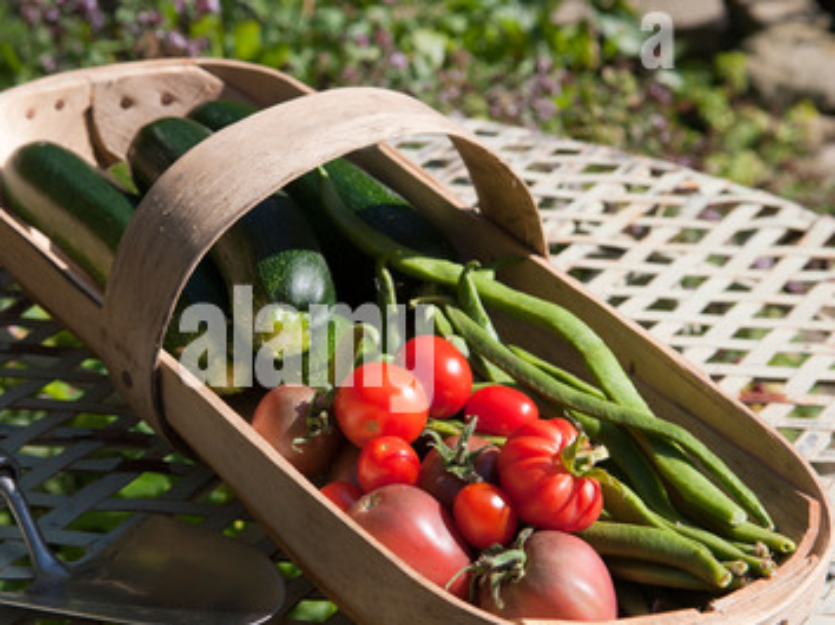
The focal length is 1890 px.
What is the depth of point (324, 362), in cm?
100.6
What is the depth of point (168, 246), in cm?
95.8
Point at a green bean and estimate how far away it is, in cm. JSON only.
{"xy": [548, 321], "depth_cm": 102.6}
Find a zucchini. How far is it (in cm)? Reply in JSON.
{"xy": [357, 201], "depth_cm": 110.9}
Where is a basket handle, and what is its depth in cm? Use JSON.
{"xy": [244, 187], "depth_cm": 94.8}
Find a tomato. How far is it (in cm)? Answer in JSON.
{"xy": [548, 581], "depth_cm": 85.0}
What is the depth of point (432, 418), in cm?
98.2
